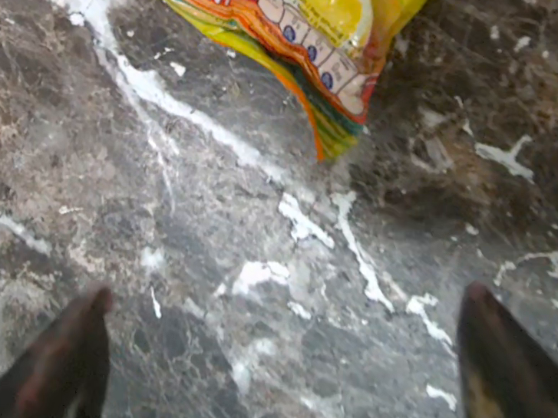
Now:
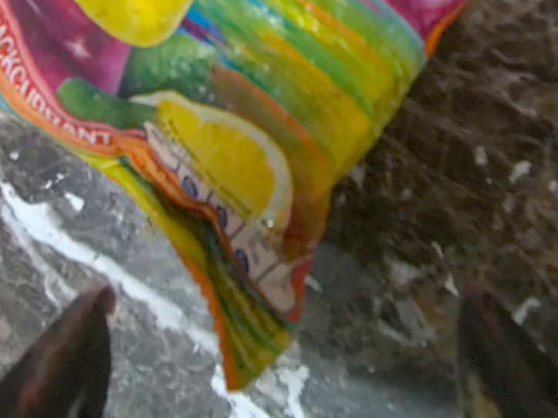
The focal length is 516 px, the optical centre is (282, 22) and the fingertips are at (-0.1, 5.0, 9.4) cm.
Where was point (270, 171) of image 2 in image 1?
[358, 4]
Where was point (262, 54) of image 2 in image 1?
out of view
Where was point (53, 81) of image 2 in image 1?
out of view
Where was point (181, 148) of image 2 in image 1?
out of view
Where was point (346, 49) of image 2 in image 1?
out of view
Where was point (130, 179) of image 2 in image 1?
[236, 37]
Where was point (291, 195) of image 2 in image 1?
[371, 23]
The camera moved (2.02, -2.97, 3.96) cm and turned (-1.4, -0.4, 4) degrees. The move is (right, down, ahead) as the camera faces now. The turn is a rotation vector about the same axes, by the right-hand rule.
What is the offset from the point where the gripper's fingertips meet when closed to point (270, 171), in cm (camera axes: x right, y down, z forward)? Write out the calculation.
Same point in image 1: (358, 4)
Lens distortion: small
With the camera's turn undone = (358, 4) rotated by (1.4, 0.4, -4) degrees = (360, -14)
Shift in y = -14 − 171 = -185 px
Pixels from centre = -14 − 22 = -36 px
Depth = (focal length × move down − pixels from centre × move ahead) / shift = (516 × (-2.97) − (-36) × 3.96) / (-185) = (-1532.52 − (-142.56)) / (-185) = -1389.96 / (-185) = 7.5 cm
Right of the camera ≈ -0.2 cm
Down from the camera ≈ 2.0 cm
Offset = (right, down, depth) − fingertips = (-0.2, 2.0, 7.5) − (-0.1, 5.0, 9.4) = (-0.1, -3.0, -1.9) cm
Between the fingers? no
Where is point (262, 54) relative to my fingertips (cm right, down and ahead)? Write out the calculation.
Same point in image 1: out of view, so can't triangulate
Estimated depth ≈ 7.8 cm
Right of the camera = (x − centre x) × depth / focal length = (262 − 282) × 7.8 / 516 = -0.3 cm
Down from the camera = (y − centre y) × depth / focal length = (54 − 22) × 7.8 / 516 = 0.5 cm
Offset = (right, down, depth) − fingertips = (-0.3, 0.5, 7.8) − (-0.1, 5.0, 9.4) = (-0.2, -4.5, -1.6) cm
Between the fingers? no
